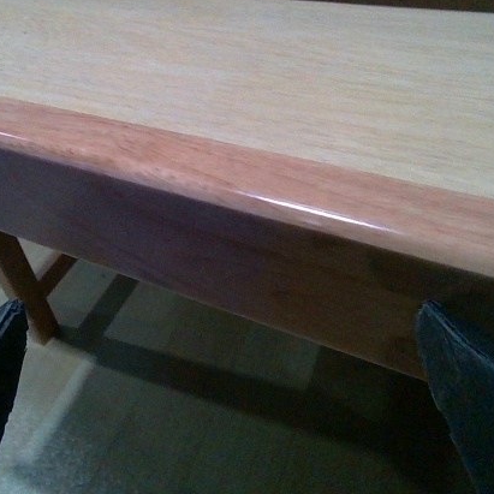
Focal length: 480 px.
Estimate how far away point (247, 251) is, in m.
0.119
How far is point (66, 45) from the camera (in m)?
0.220
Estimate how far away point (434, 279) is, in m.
0.098
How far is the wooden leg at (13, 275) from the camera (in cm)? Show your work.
True size ≈ 5.8 cm
Endpoints: (0, 284), (30, 266)
Size in the image = √((30 − 0)² + (284 − 266)²) = 35 px
Depth = focal length × true size ÷ size in the image = 480 × 5.8 ÷ 35 = 79.5 cm
